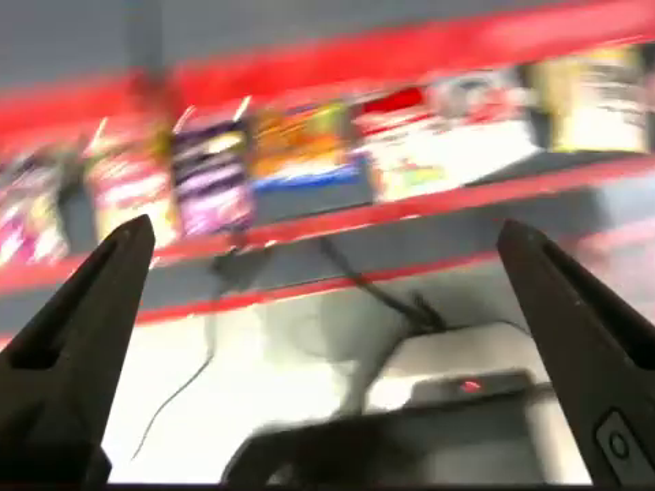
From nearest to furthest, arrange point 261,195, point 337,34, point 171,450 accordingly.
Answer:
1. point 337,34
2. point 261,195
3. point 171,450

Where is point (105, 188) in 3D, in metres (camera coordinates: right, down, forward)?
(-0.372, -0.094, 0.717)

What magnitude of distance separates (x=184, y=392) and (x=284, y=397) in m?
0.267

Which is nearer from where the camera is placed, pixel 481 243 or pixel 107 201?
pixel 107 201

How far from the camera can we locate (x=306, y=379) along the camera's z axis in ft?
3.843

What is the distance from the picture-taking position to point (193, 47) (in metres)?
0.309

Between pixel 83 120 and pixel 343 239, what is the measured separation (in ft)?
2.711

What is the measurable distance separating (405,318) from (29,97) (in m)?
1.037

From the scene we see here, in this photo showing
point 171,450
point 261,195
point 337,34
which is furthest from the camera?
point 171,450

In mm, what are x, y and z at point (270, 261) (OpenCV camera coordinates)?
(-143, 42, 1108)

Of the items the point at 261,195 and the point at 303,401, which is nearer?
the point at 261,195

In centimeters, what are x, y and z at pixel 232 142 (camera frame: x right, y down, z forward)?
(-15.7, -16.8, 72.3)

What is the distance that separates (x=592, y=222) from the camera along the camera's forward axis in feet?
3.759

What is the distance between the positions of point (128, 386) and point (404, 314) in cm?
76.3

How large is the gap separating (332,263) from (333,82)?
0.796m

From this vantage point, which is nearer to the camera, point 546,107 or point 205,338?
point 546,107

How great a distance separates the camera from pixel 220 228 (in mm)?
699

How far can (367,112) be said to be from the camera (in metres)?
0.719

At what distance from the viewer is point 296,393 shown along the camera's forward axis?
1.166 meters

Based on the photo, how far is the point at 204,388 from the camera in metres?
1.150

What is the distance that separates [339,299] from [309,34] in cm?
93.9

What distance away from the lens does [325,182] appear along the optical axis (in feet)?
2.344

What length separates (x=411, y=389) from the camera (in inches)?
37.86
